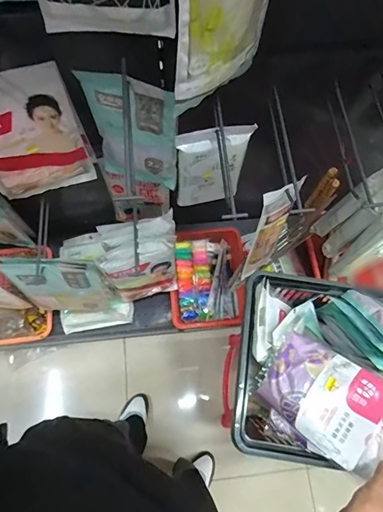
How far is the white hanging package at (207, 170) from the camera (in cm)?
73.3
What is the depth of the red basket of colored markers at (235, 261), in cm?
119.8
